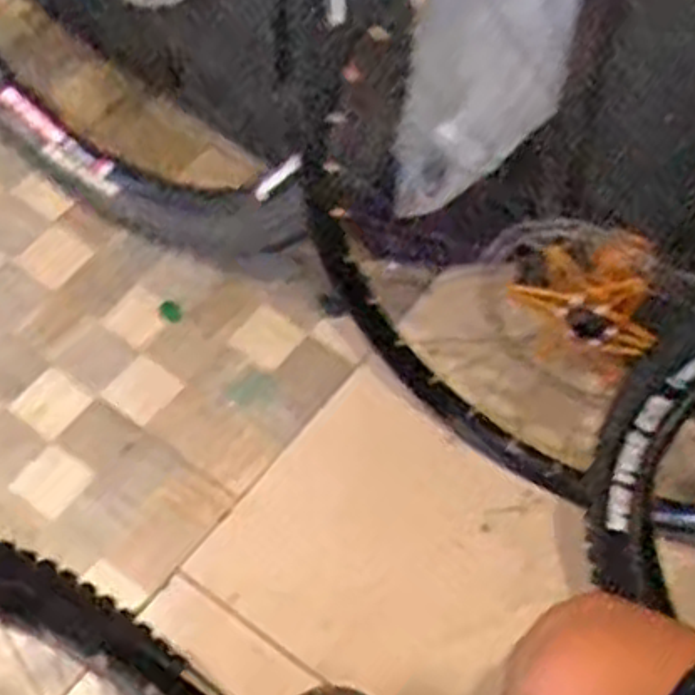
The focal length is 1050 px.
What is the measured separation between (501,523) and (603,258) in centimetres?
40.1

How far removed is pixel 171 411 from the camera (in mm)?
1189

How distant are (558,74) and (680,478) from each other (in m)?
0.449

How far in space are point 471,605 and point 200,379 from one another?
1.290ft

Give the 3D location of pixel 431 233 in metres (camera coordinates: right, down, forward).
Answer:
(0.085, -0.113, 1.075)

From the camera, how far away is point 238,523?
112.7 cm

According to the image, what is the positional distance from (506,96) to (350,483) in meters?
0.466

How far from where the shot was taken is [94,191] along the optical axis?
1.288 meters

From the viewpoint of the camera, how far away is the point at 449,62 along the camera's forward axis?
2.934 feet

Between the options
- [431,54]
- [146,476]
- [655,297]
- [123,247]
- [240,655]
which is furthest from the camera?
[123,247]

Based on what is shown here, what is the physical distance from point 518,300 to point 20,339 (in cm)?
59.3

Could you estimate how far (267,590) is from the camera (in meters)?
1.090

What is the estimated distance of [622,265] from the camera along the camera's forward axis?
0.808 metres

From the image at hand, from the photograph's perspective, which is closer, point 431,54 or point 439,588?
point 431,54

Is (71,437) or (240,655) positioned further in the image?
(71,437)

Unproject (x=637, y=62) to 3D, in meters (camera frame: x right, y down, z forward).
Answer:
(0.207, -0.202, 0.764)

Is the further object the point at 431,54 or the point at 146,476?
the point at 146,476

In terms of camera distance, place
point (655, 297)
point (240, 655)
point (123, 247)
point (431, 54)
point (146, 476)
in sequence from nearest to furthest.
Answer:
point (655, 297)
point (431, 54)
point (240, 655)
point (146, 476)
point (123, 247)

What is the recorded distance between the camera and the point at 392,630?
3.533 feet

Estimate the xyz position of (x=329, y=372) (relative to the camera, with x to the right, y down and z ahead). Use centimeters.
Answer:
(-2.0, 2.9, 119.1)

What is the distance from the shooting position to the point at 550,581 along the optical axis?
3.578 feet

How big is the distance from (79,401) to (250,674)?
0.360 m

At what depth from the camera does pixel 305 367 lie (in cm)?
119.8
